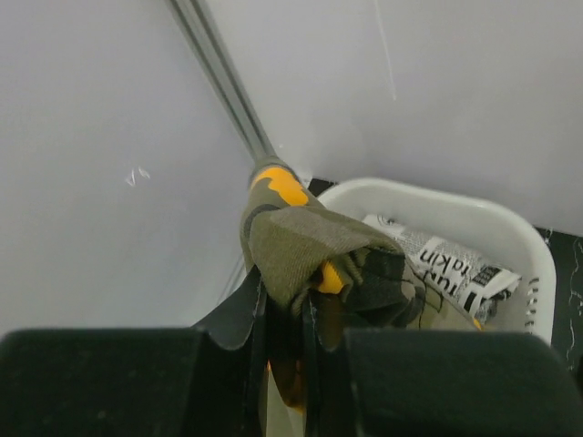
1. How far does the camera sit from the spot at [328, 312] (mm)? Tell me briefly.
It's about 89 mm away.
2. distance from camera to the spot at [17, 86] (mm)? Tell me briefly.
It's roughly 287 mm from the lens.
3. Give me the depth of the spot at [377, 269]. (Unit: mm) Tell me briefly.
About 120 mm from the camera.
